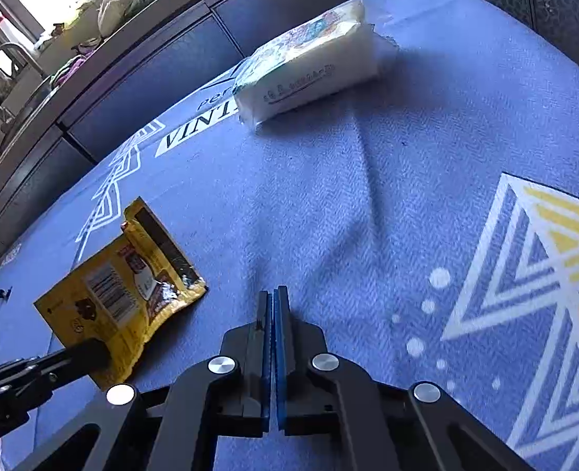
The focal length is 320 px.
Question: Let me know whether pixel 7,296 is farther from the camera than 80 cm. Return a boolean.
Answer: False

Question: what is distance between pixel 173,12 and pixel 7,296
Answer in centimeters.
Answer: 55.7 cm

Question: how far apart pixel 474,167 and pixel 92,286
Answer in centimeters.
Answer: Just about 18.7 cm.

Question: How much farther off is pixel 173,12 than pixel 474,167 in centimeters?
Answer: By about 33.8 cm.

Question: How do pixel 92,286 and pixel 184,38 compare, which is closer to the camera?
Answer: Pretty sure it's pixel 92,286.

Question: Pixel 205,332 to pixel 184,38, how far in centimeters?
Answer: Approximately 56.6 cm.

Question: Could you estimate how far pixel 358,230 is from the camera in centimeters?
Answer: Roughly 12.5 cm.

